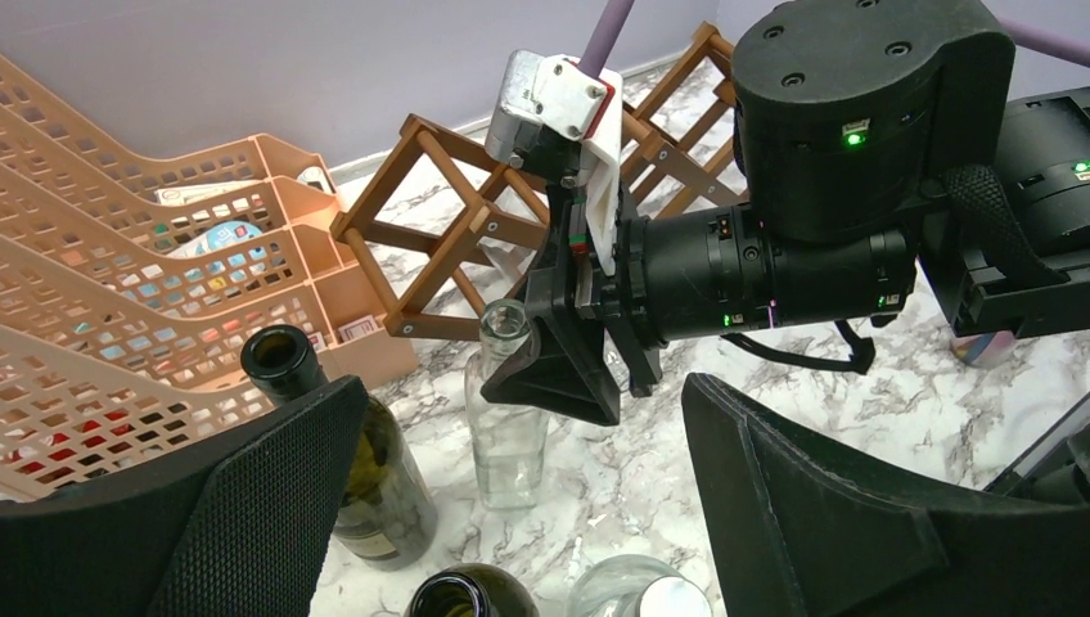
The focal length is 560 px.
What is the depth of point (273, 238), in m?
0.559
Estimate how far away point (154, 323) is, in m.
0.468
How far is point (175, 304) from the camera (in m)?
0.560
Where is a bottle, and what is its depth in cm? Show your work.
Position in the image: (471, 590)
Edge pixels: (417, 590), (526, 590)
Apparent size = 526 − 417 = 109 px
Real size ≈ 6.0 cm
Depth = focal length × real size ÷ apparent size = 560 × 6.0 ÷ 109 = 30.8 cm
